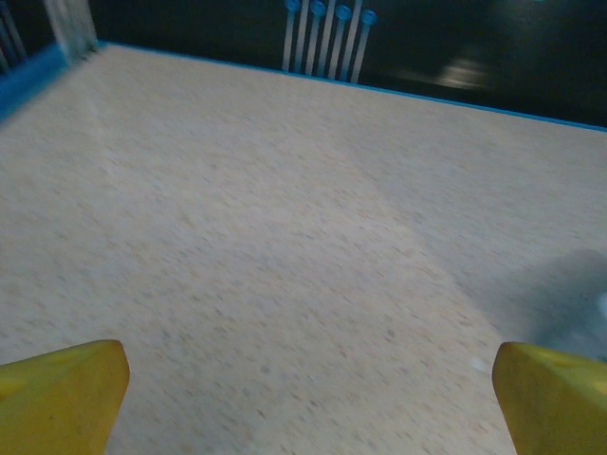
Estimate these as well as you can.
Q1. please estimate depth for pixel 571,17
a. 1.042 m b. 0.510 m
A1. b. 0.510 m

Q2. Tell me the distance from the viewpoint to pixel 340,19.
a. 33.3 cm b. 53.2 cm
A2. b. 53.2 cm

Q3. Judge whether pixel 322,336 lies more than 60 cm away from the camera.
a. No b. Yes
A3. a. No

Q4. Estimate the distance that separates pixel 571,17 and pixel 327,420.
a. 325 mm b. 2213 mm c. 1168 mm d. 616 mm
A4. d. 616 mm

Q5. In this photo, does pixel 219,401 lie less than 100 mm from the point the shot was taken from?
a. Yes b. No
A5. b. No

